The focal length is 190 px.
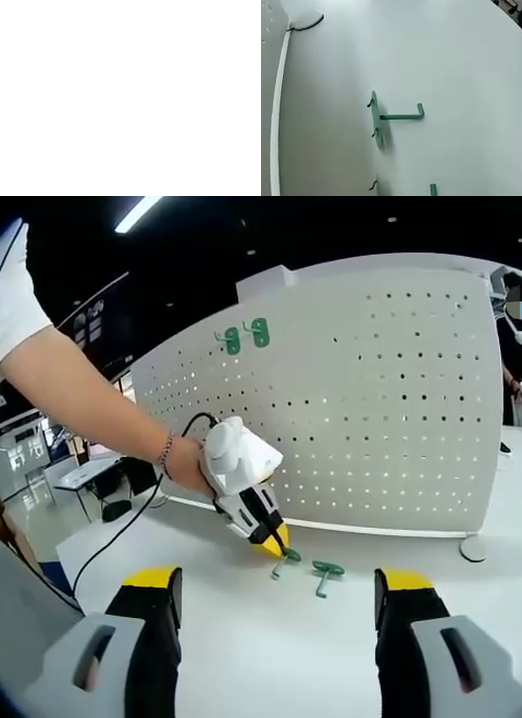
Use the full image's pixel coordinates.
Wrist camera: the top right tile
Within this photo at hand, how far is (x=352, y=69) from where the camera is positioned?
0.189m

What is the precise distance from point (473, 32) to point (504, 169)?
17.4 cm

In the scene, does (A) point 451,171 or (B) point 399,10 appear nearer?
(A) point 451,171

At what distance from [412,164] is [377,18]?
19.9 cm

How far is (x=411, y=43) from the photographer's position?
20.6 cm

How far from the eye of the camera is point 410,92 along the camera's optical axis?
16.8cm

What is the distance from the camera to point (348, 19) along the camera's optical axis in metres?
0.248

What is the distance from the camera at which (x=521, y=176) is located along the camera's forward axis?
0.118 meters

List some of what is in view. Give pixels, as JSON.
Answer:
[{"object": "dark cable", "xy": [319, 20]}]

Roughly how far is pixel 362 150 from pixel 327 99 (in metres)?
0.063

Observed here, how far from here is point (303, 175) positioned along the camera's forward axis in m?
0.128

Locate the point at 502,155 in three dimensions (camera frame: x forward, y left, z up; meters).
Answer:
(0.130, -0.094, -0.043)

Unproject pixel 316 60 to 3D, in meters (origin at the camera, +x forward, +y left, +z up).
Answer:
(0.202, 0.085, 0.045)

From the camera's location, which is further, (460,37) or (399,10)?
(399,10)

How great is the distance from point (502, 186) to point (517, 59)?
0.521 feet

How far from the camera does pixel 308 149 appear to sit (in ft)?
0.465

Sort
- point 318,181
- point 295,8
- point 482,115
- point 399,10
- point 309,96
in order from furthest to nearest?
point 295,8 > point 399,10 > point 309,96 > point 482,115 > point 318,181

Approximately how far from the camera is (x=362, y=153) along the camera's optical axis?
0.452ft
